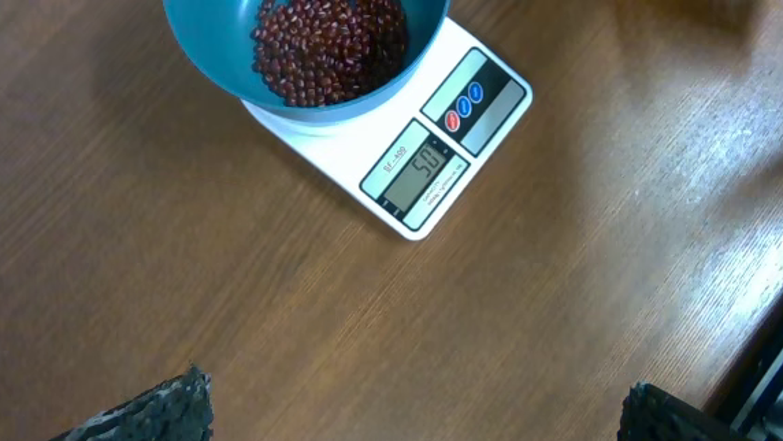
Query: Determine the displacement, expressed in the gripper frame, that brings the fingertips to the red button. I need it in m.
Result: About 0.022 m right, 0.010 m up and 0.272 m forward.
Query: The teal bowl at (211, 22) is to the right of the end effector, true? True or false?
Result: False.
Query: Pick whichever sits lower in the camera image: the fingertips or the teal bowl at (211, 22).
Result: The fingertips are lower in the camera image.
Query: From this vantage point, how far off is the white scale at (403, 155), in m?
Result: About 0.330 m.
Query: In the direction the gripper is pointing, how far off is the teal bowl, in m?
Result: 0.246 m or so.
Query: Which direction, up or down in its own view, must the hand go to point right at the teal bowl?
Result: Up, toward the teal bowl.
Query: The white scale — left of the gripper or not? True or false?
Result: True.
